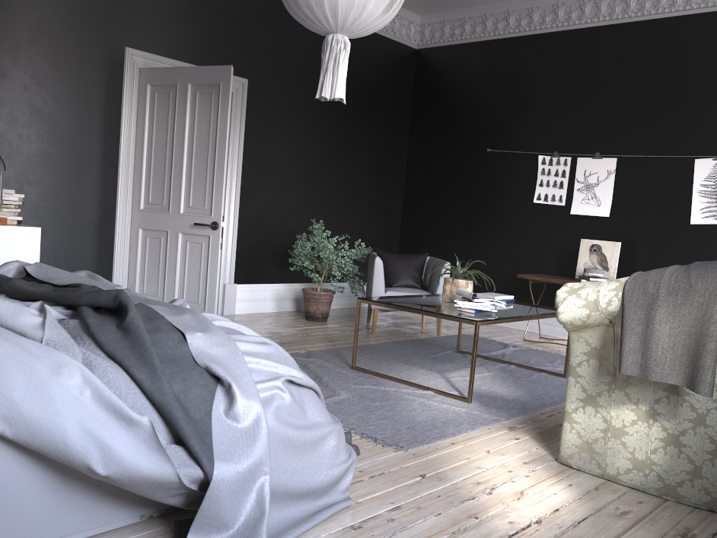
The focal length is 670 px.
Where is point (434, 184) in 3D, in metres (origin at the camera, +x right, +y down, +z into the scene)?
(1.02, -1.13, 9.01)

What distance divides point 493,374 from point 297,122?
3.92 metres

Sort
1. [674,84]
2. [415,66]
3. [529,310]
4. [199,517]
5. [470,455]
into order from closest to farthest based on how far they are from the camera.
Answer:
[199,517], [470,455], [529,310], [674,84], [415,66]

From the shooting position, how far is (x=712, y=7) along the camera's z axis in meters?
6.68

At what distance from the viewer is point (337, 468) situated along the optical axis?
274 centimetres

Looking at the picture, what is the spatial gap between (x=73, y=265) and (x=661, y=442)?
5.04 meters

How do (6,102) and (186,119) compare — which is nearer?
(6,102)

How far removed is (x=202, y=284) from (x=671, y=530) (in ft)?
14.4

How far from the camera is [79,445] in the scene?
6.82 ft

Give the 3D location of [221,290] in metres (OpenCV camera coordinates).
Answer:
(-1.47, 0.23, 7.31)

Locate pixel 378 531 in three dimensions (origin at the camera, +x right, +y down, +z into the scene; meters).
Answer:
(0.08, 0.99, 2.53)

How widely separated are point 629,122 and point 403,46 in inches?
127

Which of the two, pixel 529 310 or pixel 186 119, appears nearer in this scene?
pixel 529 310

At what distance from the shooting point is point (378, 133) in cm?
887

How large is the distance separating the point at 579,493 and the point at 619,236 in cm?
484

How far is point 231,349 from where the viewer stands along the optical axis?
261 cm

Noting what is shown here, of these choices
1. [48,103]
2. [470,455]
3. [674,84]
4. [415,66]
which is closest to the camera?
[470,455]

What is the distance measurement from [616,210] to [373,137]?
319 centimetres

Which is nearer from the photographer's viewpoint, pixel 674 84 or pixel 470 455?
pixel 470 455

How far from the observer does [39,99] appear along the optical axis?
5729 mm

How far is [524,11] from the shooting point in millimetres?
8068

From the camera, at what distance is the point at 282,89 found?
7.61 metres

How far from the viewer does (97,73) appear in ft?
19.9
